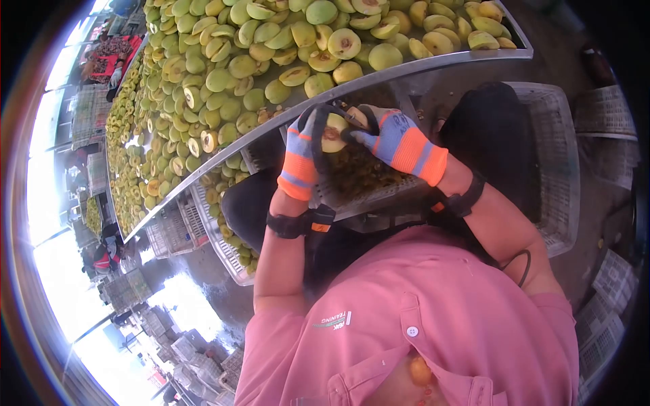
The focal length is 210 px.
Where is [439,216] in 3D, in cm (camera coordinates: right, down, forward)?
(20.1, 0.3, 34.6)

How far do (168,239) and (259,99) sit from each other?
1179mm

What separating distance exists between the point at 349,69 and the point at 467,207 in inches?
11.82

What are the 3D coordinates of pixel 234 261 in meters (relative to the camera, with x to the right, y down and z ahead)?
(-0.414, 0.204, 0.824)

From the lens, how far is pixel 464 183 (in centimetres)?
23.3

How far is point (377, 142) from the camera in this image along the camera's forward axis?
0.850 ft

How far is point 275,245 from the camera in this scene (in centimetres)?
31.8

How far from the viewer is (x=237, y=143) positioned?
406 millimetres

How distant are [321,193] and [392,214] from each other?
0.305 meters

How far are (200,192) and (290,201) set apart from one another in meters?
0.703

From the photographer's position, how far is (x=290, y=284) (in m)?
0.360

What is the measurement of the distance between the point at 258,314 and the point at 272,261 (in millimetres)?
92

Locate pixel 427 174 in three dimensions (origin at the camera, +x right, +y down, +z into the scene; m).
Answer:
(0.126, -0.052, 0.245)

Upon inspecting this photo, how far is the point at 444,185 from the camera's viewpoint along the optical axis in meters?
0.244

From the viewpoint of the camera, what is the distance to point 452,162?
239mm

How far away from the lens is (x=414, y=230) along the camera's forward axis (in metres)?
0.355

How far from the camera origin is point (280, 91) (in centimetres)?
36.7
